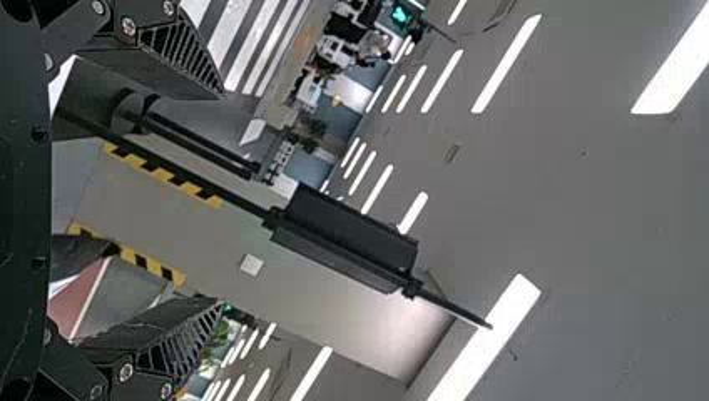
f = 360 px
Is the surface at x=209, y=256 nearer than 10 feet to the camera or not? Answer: Yes.
If you measured straight from the surface at x=689, y=196 to the surface at x=564, y=76 with a ruler, what would you get? No need to be exact. Answer: That's roughly 6 feet.
What's the distance from my viewpoint to the surface at x=689, y=196? No need to be exact. Answer: About 5 feet.
what is distance of the surface at x=564, y=76 to the camera
No need to be exact. Answer: Roughly 10 feet.
What depth does the camera see the surface at x=599, y=214 at? No need to be exact. Answer: About 7 feet from the camera.
How far is the surface at x=136, y=162 from where the picture was taken? No need to be exact. Answer: The depth is 7 feet.
Please report the distance between the lens and the surface at x=659, y=20. No need to be exact. Answer: Depth: 7 feet.
I want to know how far the surface at x=92, y=161 is from the surface at x=659, y=20. No need to be exact. Answer: 12 feet or so.
